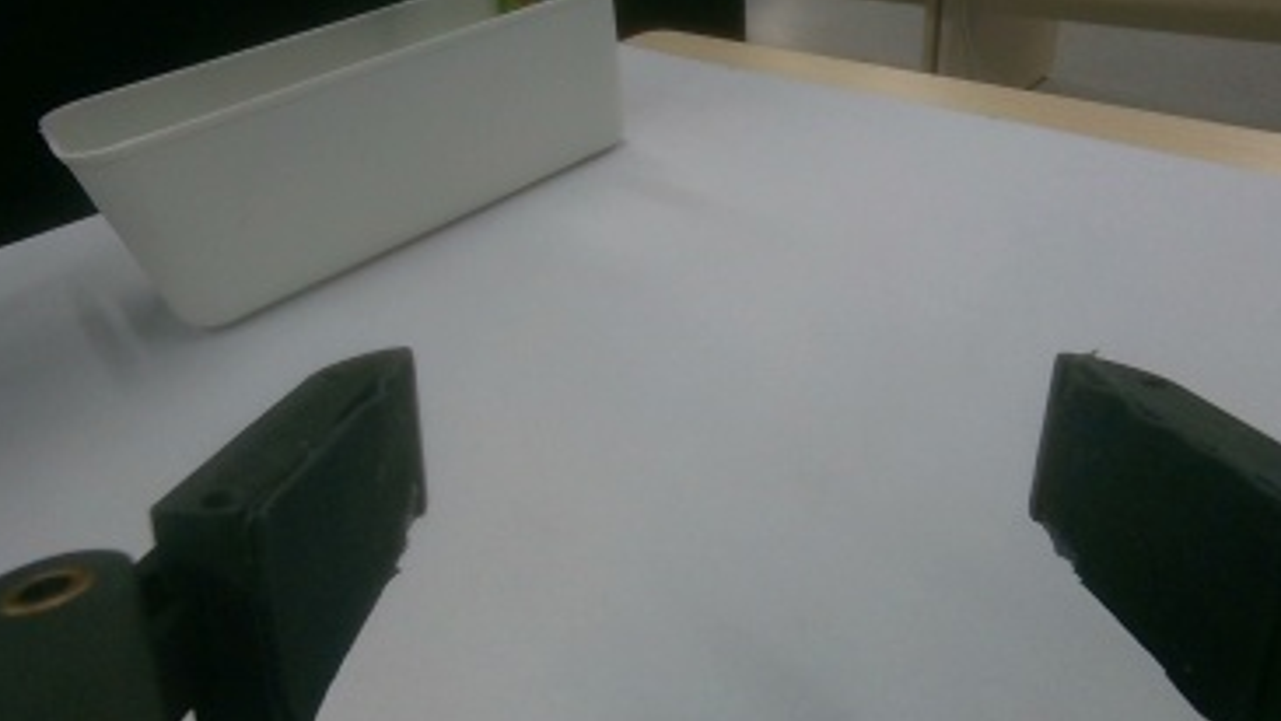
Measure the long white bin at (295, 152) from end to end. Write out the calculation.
Real span ≈ 25.5 cm
Edges: (112, 224), (614, 69)
Apparent span = √((614 - 112)² + (224 - 69)²) = 525 px
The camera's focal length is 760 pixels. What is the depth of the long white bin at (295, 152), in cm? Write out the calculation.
Depth = focal length × real span / apparent span = 760 × 25.5 / 525 = 36.9 cm
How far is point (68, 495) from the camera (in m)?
0.280
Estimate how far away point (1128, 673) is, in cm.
18.0
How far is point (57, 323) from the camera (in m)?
0.382
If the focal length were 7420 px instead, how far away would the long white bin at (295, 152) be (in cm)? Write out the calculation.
Depth = focal length × real span / apparent span = 7420 × 25.5 / 525 = 360.4 cm
